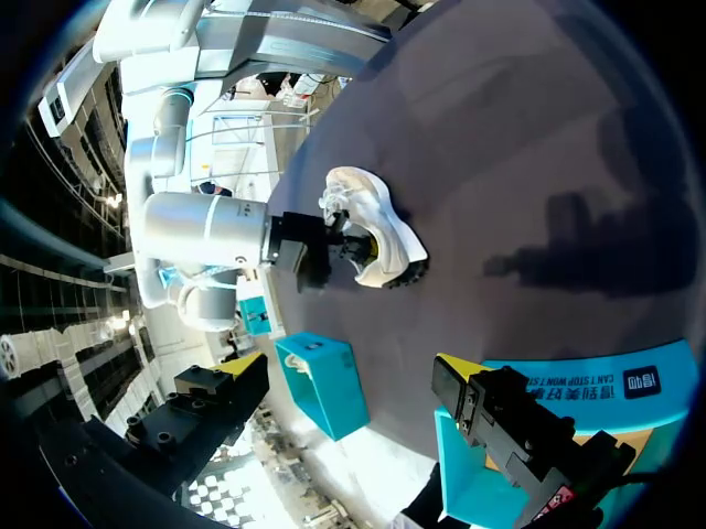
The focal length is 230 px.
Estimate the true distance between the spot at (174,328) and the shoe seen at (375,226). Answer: 7743 mm
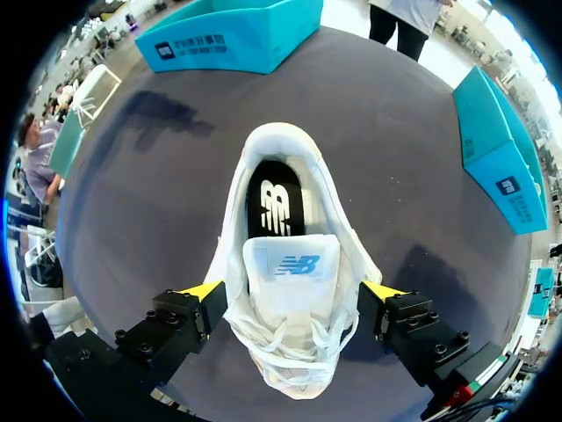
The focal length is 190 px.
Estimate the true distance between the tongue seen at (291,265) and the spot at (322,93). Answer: 271 mm
